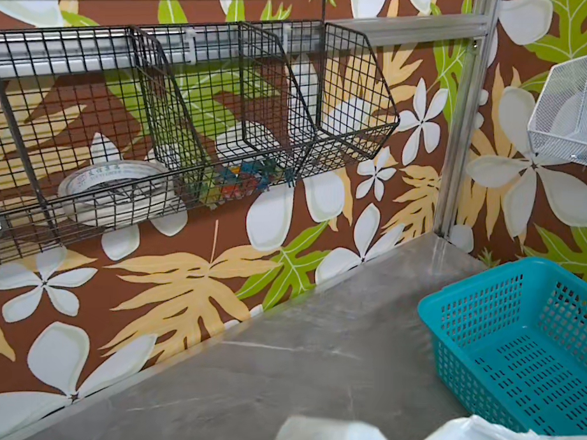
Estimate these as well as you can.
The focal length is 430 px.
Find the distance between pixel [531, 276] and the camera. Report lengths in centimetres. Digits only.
61.5
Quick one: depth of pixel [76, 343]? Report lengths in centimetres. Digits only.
56.1
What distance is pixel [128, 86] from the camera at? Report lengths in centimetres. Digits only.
47.1
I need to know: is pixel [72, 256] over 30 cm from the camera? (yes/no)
Yes
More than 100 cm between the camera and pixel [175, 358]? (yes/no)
No
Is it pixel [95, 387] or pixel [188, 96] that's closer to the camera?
pixel [188, 96]
